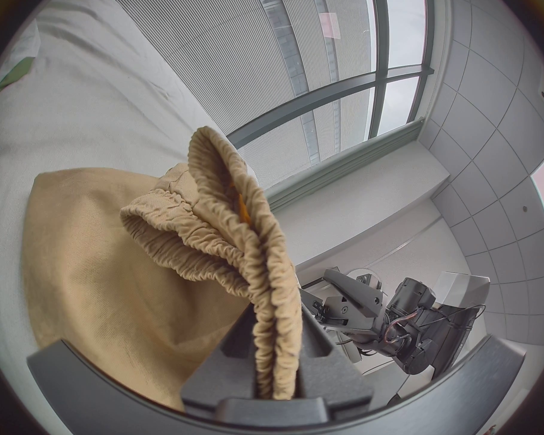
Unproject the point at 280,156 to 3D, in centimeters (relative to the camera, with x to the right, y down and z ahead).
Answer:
(7.9, -58.9, 144.9)

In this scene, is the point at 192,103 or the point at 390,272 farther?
the point at 390,272

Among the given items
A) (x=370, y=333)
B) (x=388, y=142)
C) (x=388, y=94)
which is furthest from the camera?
(x=388, y=142)

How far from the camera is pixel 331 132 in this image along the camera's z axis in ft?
4.648

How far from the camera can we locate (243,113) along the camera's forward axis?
106.5 cm

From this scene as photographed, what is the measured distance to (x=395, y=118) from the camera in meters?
1.519

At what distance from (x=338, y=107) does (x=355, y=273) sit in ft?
7.467

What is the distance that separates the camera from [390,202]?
1736 millimetres

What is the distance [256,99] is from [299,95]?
36.8cm

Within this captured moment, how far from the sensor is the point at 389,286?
2.053 metres

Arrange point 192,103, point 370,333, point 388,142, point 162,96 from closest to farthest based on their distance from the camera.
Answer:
point 370,333 < point 162,96 < point 192,103 < point 388,142

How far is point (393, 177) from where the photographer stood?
5.835 ft

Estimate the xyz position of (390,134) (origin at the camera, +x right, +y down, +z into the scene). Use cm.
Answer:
(151.3, -107.3, 154.2)

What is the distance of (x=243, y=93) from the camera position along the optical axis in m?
0.931

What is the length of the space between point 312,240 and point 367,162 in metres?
1.321

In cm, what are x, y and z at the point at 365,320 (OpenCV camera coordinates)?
(10.3, 11.3, 13.6)

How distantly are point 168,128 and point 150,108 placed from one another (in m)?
0.074

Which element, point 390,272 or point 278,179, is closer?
point 278,179

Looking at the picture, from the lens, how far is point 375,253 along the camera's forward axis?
7.154ft

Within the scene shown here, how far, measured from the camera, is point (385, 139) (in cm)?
157.2

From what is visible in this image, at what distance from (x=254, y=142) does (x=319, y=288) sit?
7.094 ft

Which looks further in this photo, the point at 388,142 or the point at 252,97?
the point at 388,142

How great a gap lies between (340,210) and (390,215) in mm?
686
